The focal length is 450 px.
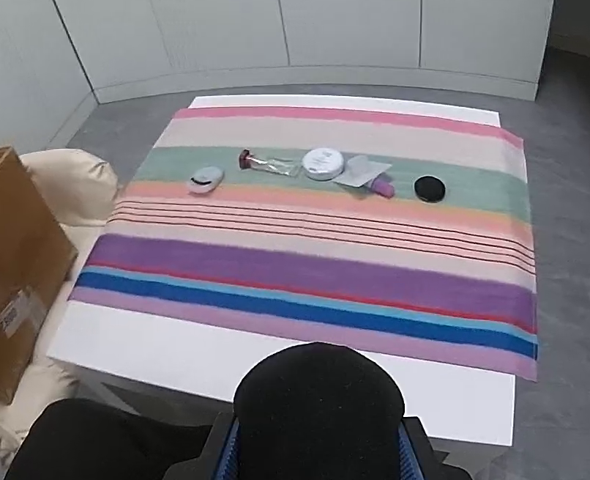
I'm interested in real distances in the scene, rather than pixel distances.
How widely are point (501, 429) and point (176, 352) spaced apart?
0.370m

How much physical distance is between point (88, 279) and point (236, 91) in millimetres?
1377

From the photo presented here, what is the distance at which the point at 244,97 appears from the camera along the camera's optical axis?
32.89 inches

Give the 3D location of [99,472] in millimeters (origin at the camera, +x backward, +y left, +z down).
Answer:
(-330, 174, 195)

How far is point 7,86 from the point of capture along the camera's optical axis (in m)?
1.528

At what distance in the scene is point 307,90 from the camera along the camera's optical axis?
1.718m

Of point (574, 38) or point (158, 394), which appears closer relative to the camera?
point (158, 394)

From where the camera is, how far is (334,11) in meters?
1.474

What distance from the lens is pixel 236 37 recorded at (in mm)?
1601

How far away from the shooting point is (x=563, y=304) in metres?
0.975

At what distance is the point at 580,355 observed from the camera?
0.882 m

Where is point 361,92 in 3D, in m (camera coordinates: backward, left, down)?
(-1.660, -0.248, -0.569)

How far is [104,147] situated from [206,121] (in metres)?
1.103

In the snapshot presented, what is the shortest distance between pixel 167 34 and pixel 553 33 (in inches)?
69.15

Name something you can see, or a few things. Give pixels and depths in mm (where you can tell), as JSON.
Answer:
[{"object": "striped cloth", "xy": [312, 260], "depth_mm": 556}, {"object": "white counter", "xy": [239, 363]}]

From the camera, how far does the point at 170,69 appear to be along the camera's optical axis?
172.4 centimetres

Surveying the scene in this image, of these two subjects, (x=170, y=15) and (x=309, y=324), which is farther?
(x=170, y=15)

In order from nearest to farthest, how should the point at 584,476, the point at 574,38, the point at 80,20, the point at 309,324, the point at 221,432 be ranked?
1. the point at 221,432
2. the point at 309,324
3. the point at 584,476
4. the point at 80,20
5. the point at 574,38
